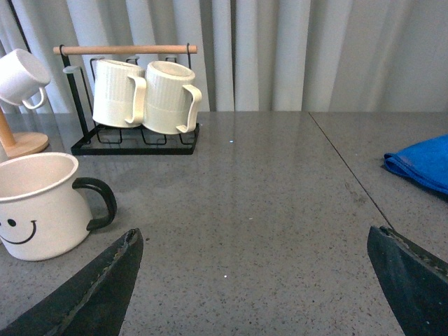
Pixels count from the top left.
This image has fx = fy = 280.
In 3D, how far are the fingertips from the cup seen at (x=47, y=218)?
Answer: The gap is 9.8 in.
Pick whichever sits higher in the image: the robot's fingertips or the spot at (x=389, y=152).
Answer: In the image, the spot at (x=389, y=152) appears higher than the robot's fingertips.
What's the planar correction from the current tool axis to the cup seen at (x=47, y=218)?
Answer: The sideways and vertical offset from the gripper's axis to the cup seen at (x=47, y=218) is 7.1 in to the left and 4.1 in down.
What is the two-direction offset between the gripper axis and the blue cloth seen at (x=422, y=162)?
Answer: You'd move 11.6 in to the right and 5.2 in down.
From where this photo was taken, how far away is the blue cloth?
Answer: About 16.7 in.
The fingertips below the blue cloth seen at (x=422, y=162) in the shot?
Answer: Yes.
